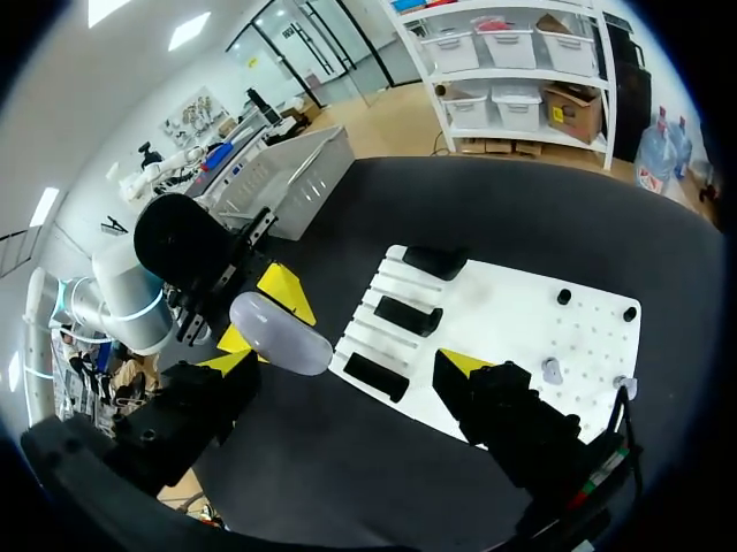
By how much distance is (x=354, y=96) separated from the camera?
3197mm

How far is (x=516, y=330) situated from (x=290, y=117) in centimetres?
395.0

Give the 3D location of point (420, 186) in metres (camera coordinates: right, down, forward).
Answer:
(0.094, -0.116, 0.324)

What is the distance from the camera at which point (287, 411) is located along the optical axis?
23.7 cm

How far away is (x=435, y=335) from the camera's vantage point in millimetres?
204

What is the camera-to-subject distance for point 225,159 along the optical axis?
1.484 meters

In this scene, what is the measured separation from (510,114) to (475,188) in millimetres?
1295

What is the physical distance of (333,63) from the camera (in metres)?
2.757

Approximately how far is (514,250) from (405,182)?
0.196 metres

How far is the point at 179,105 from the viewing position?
8.252 ft

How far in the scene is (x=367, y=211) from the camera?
0.351 metres

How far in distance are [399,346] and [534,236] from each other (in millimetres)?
183

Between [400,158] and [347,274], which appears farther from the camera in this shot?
[400,158]

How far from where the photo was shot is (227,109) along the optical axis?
3.230 m

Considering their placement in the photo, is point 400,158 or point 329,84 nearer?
point 400,158

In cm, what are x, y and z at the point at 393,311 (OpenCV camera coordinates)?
(3.4, 3.8, 21.3)

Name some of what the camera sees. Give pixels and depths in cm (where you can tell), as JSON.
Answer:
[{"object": "board", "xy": [518, 328], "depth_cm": 16.8}, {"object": "case", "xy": [279, 332], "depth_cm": 10.4}, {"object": "grey box", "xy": [293, 171]}]

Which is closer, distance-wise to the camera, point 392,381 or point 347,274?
point 392,381
